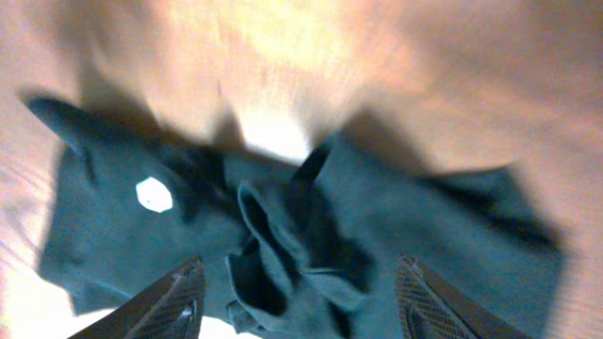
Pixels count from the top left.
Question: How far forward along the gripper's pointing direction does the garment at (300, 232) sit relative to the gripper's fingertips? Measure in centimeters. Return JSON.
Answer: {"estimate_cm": 8.7}

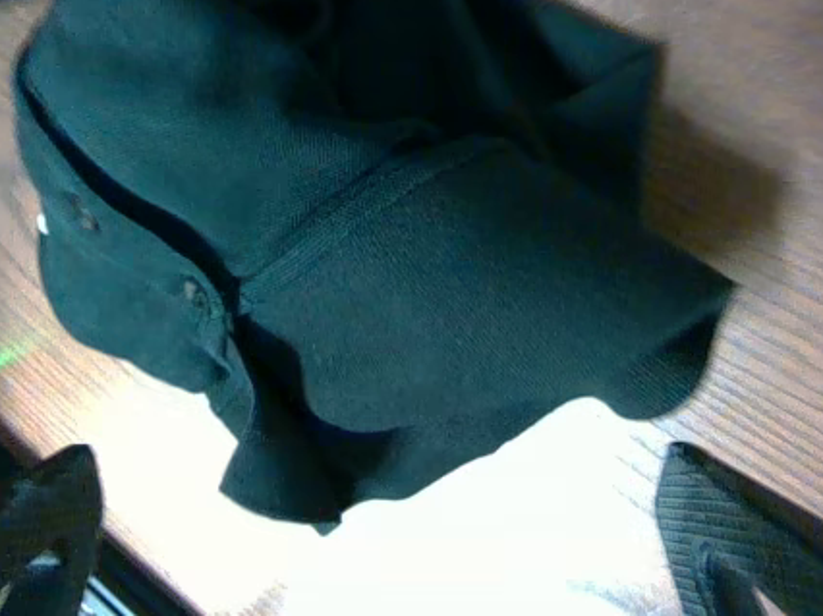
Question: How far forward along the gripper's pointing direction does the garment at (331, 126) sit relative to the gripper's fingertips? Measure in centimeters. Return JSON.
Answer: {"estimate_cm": 6.8}

